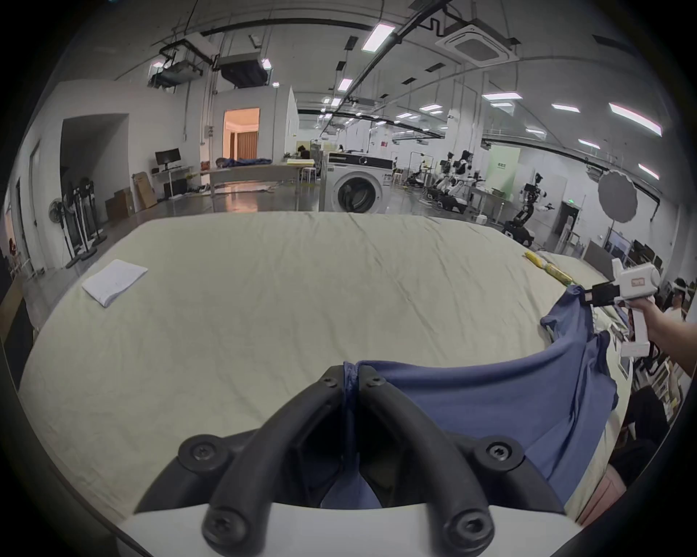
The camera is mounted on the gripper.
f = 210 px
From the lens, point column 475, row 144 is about 5143 mm away.
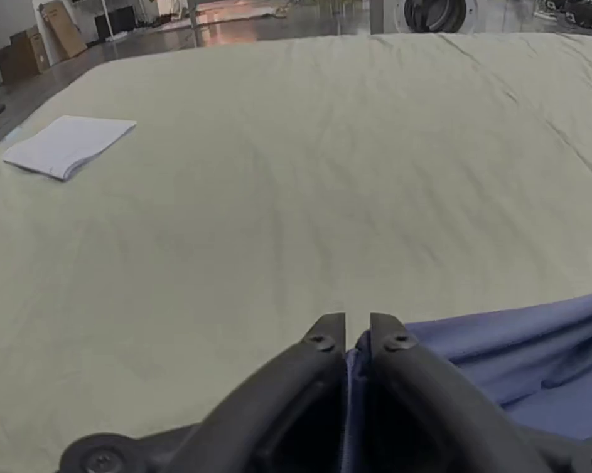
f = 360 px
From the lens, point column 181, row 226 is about 326 mm away.
